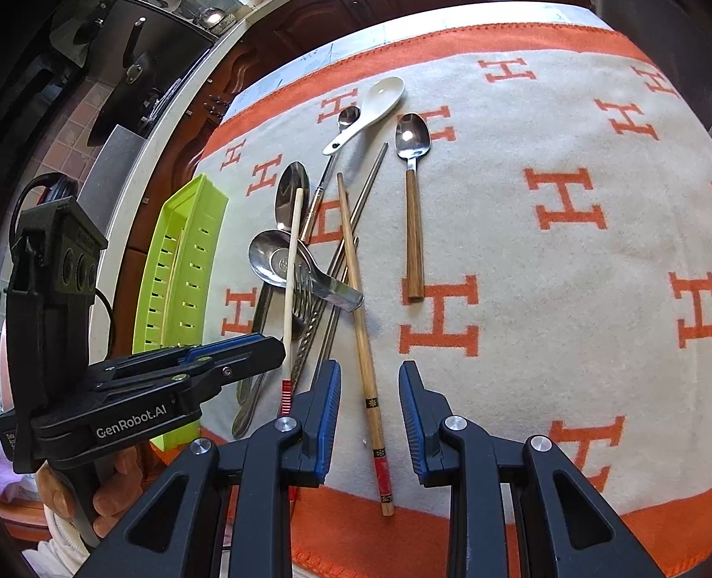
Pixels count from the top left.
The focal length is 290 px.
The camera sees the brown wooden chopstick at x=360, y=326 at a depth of 17.1 cm.
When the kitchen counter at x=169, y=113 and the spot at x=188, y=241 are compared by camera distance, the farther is the kitchen counter at x=169, y=113.
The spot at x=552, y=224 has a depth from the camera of 13.4 cm.
